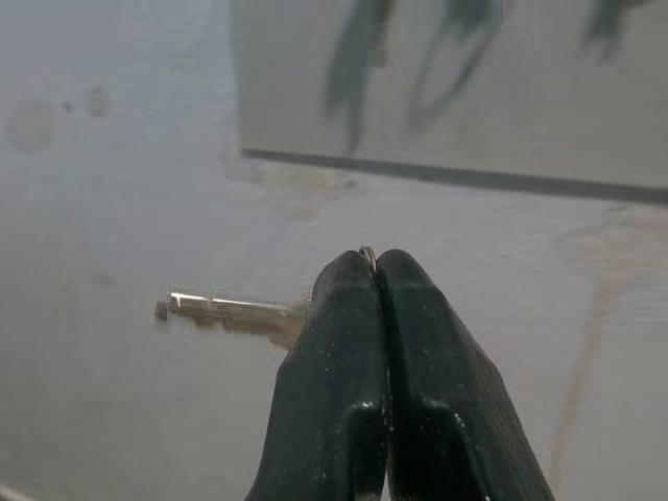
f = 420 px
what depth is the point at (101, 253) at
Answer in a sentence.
From where the picture was taken, the point at (101, 253) is about 0.462 meters away.
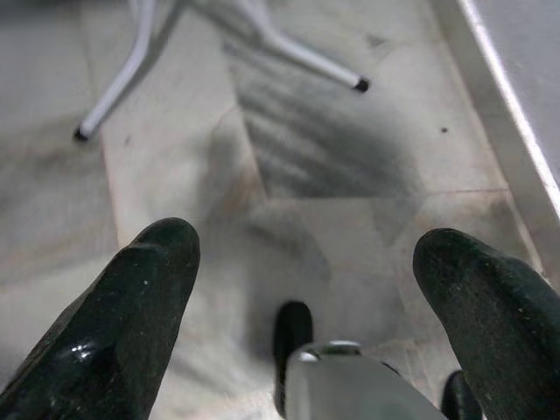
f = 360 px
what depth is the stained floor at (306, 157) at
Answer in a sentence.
From where the picture was taken, the stained floor at (306, 157) is about 0.723 meters away.
